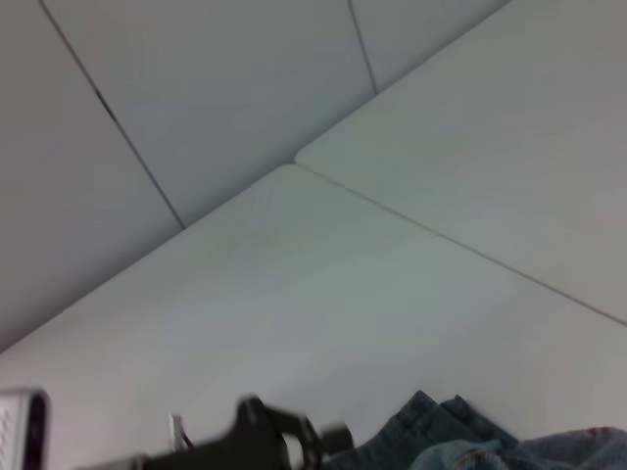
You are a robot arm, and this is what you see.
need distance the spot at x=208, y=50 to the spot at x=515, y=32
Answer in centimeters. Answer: around 50.1 cm
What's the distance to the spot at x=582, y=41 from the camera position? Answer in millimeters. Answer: around 864 mm
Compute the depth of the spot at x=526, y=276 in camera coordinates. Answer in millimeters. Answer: around 574 mm
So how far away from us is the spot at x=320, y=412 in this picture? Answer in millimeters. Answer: around 539 mm
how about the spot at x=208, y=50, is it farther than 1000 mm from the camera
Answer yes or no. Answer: no
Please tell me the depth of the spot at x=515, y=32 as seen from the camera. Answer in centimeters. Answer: around 96.1 cm
